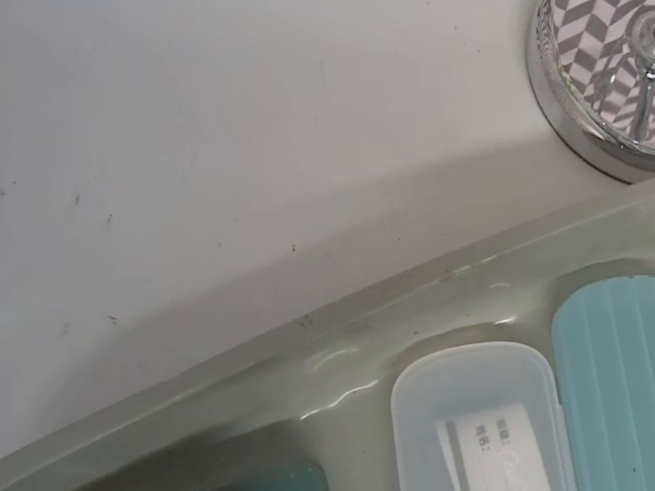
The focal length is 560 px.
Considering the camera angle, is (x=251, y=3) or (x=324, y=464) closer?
(x=324, y=464)

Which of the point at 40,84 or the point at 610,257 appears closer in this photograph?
the point at 610,257

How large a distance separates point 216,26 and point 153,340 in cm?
16.0

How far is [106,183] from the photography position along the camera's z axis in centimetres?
31.8

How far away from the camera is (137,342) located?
0.964 feet

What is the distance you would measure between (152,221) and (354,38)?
13.9 centimetres

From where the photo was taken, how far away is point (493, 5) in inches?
13.11

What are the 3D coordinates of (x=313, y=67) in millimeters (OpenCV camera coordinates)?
(-4, -91, 329)

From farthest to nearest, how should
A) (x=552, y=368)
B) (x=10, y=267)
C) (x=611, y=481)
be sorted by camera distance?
(x=10, y=267) > (x=552, y=368) > (x=611, y=481)

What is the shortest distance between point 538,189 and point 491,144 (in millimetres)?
35

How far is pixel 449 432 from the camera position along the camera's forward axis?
9.95 inches

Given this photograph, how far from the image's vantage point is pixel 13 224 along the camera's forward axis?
31.5cm

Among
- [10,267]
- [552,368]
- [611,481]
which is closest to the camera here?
[611,481]

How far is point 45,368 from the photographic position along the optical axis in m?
0.295

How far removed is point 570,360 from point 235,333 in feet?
0.515

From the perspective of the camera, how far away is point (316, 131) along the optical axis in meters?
0.317

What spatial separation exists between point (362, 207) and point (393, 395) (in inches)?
3.67

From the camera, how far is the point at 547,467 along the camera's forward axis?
23.7 cm

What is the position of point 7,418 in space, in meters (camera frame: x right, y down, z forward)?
(-0.125, 0.068, 0.291)

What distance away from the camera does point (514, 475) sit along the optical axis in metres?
0.240

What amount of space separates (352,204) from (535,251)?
104 mm

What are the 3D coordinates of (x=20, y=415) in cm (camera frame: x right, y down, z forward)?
(-12.0, 6.7, 29.1)

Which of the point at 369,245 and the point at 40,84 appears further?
the point at 40,84
